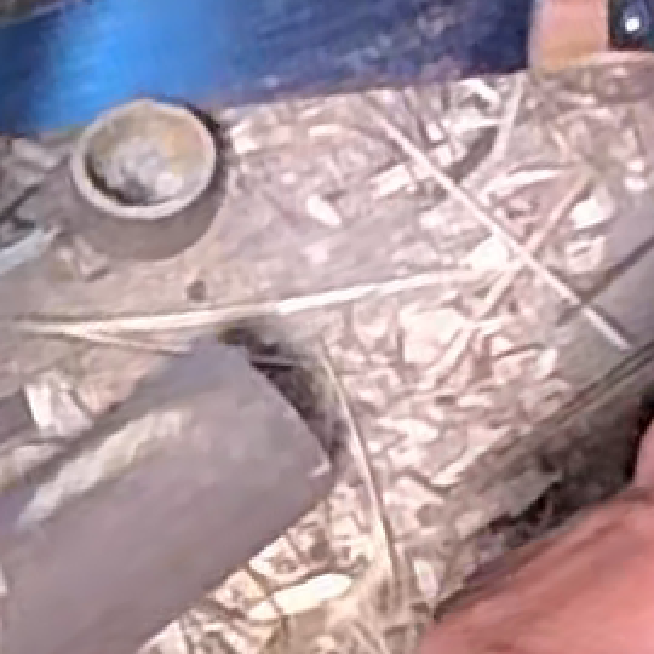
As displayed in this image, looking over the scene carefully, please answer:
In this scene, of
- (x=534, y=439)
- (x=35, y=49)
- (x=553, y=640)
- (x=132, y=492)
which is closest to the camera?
(x=553, y=640)

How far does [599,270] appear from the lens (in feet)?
2.272

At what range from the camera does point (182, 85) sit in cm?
72.5

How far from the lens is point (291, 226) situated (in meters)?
0.711

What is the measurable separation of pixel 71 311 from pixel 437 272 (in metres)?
0.157

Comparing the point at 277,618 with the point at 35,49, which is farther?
the point at 35,49

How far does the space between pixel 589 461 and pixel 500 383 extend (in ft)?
0.159

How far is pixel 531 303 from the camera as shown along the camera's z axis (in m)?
0.677

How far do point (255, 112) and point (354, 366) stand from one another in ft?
0.438

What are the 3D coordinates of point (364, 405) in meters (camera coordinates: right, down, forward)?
(0.015, 0.032, 0.668)

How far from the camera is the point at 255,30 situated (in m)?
0.721

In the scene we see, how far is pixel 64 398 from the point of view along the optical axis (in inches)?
26.09

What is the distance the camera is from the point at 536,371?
2.187 feet

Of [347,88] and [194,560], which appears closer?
[194,560]

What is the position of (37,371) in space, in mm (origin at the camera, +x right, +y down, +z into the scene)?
(-121, 19, 674)

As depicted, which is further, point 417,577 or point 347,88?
point 347,88

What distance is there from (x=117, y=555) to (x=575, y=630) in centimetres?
20.6

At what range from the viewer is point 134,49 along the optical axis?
2.364 feet

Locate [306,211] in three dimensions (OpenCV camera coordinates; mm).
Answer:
(-9, -51, 713)

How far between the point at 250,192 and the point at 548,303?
0.143 meters

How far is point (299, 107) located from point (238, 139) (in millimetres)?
31

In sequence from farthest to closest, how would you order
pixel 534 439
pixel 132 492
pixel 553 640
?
pixel 534 439 > pixel 132 492 > pixel 553 640

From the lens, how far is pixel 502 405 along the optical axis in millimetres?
662
